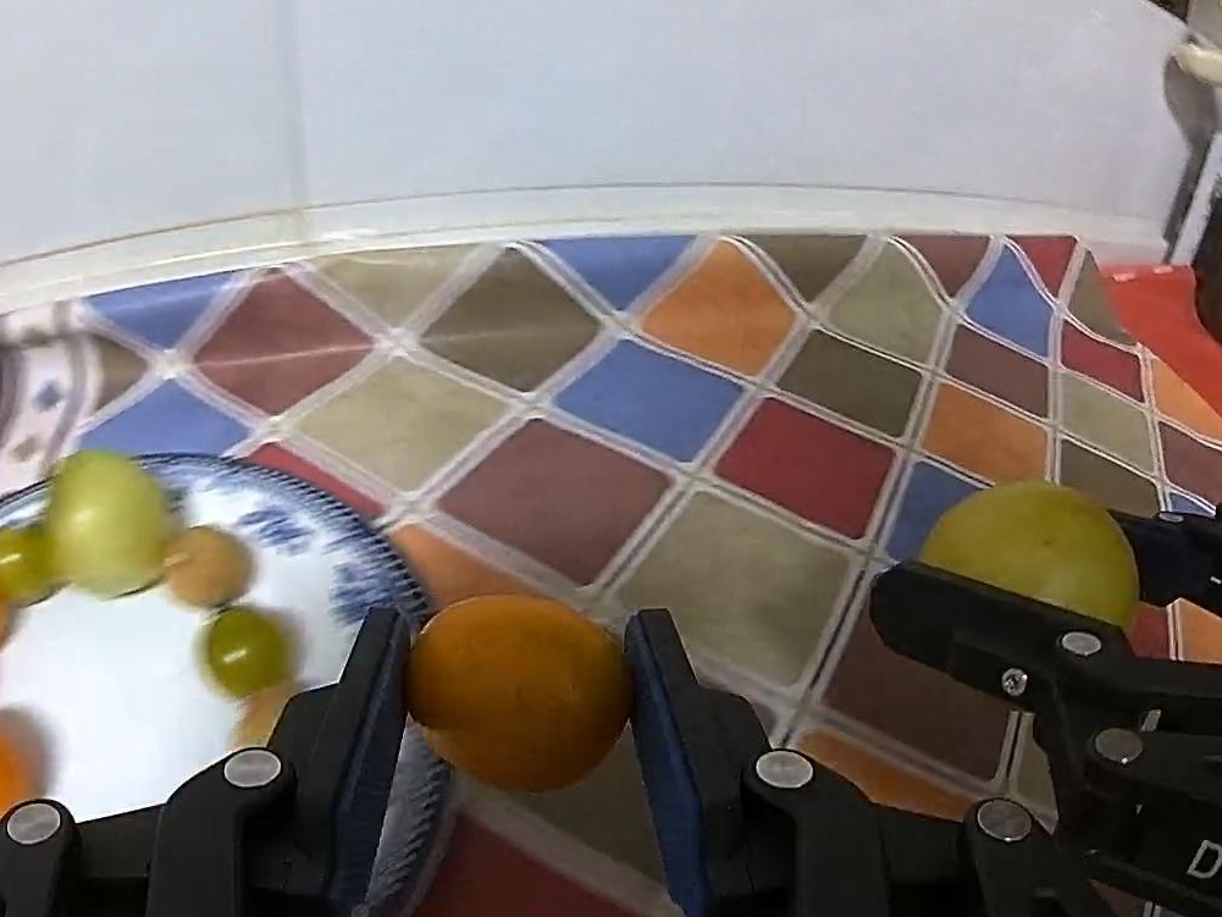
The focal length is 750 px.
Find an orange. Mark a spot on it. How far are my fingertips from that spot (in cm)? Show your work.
Where the fingertips would meet: pixel (514, 634), depth ≈ 13.1 cm
Orange: pixel (518, 689), depth ≈ 10.3 cm
Ahead = object depth - fingertip depth = 10.3 - 13.1 = -2.8 cm
Right of the fingertips ≈ 0.1 cm
Down from the fingertips ≈ 0.1 cm
Straight-line distance = √(ahead² + right² + down²) = √((-2.8)² + 0.1² + 0.1²) = 2.8 cm
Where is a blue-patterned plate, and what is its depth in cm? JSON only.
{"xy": [330, 520], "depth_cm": 24.8}
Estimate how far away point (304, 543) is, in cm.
24.3
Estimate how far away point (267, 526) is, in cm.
24.8
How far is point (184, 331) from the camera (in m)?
0.320
